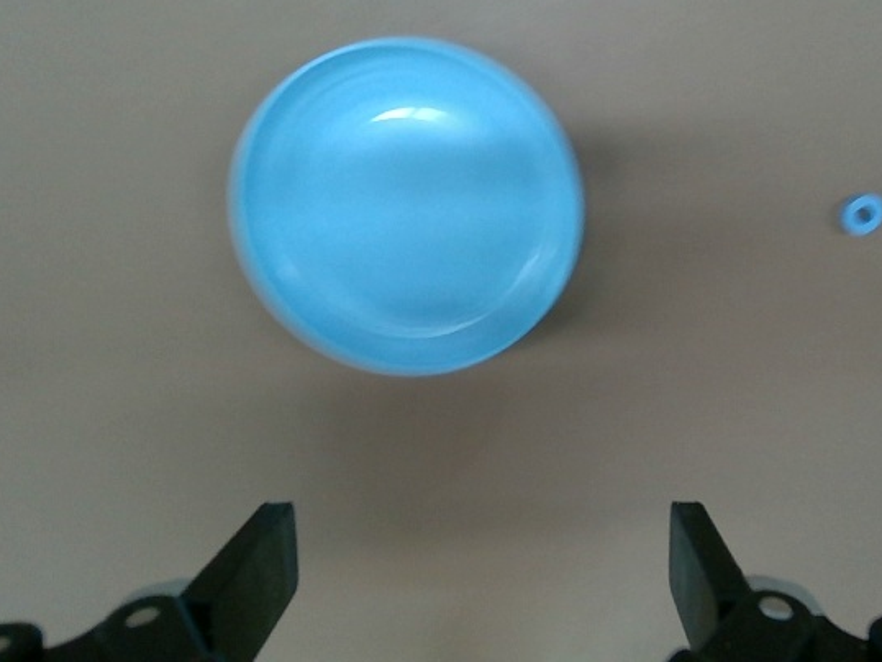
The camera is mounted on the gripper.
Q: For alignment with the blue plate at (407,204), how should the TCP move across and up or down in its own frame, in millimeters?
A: The sideways and vertical offset from the gripper's axis to the blue plate at (407,204) is 61 mm to the left and 86 mm up.
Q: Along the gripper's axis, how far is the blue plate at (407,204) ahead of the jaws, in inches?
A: About 8.9 in.
